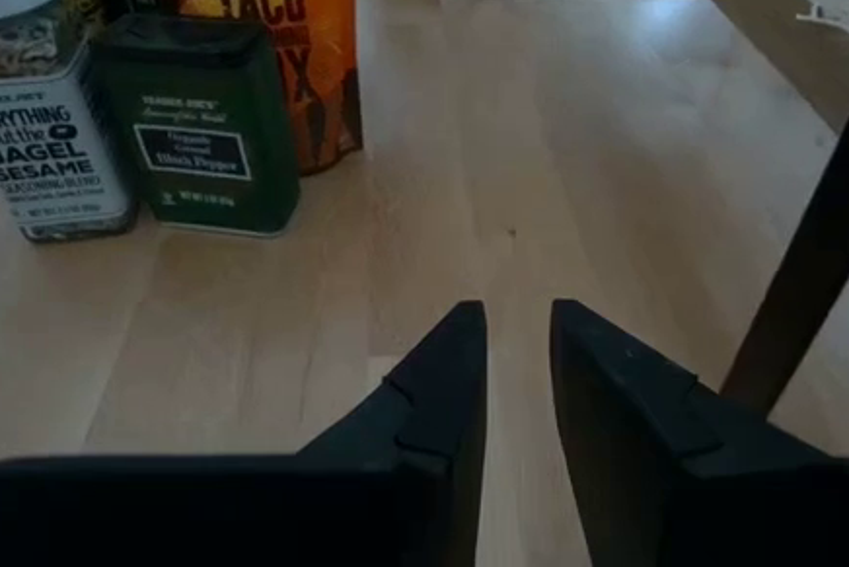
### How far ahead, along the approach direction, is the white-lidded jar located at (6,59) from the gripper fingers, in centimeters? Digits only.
11.7

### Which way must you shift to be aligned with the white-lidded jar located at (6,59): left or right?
left

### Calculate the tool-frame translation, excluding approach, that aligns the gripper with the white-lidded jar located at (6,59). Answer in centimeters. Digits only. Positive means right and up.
-16.1, 3.2

